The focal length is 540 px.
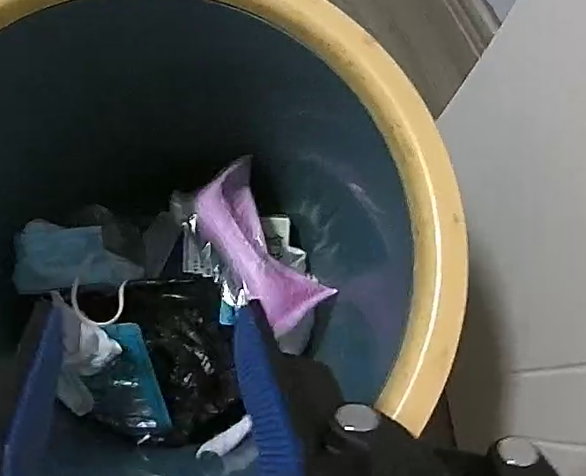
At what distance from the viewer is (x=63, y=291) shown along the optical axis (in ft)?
1.035

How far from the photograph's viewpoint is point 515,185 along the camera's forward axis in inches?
10.82

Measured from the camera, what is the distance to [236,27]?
0.226 metres

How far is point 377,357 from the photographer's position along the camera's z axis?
21.0 cm

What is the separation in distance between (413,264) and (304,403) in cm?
11.7

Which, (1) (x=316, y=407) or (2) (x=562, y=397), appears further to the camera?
(2) (x=562, y=397)

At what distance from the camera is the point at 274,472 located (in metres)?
0.085

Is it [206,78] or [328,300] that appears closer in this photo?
[206,78]

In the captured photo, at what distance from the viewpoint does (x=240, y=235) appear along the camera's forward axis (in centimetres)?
30.9

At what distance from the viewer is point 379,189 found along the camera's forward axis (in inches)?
8.90

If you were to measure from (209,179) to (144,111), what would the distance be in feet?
0.279

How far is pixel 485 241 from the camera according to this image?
32.1 cm

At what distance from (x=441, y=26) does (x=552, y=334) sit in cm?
36.6

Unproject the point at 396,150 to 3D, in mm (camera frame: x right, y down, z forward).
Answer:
(41, -32, 204)

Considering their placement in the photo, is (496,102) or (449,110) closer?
(496,102)

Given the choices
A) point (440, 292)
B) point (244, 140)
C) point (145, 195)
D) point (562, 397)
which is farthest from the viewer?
point (145, 195)

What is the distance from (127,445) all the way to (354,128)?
239 mm

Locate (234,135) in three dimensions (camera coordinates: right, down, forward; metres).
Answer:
(-0.034, -0.060, 0.314)

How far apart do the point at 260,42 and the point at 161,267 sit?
0.653 ft

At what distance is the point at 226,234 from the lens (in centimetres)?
31.0

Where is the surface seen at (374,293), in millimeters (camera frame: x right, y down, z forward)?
(38, 25, 244)

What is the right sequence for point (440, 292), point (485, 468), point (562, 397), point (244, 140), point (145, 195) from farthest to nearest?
point (145, 195) > point (244, 140) > point (562, 397) > point (440, 292) > point (485, 468)
